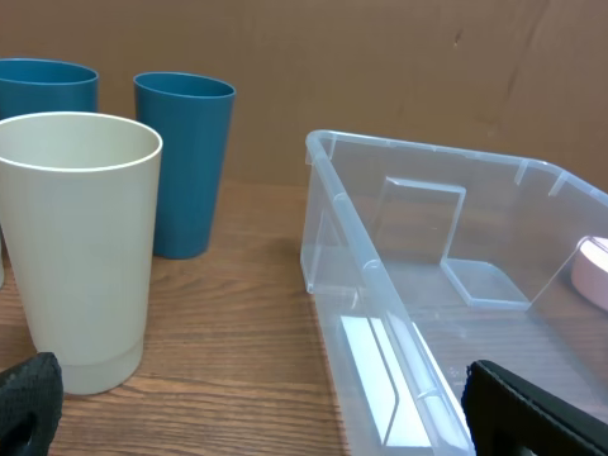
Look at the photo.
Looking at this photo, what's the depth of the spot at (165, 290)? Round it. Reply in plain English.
Roughly 14 in from the viewpoint.
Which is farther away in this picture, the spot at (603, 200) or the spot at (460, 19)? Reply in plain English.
The spot at (460, 19) lies farther out.
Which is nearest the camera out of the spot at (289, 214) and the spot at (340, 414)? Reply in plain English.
Looks like the spot at (340, 414).
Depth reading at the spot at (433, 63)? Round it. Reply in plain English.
That's 22 in.
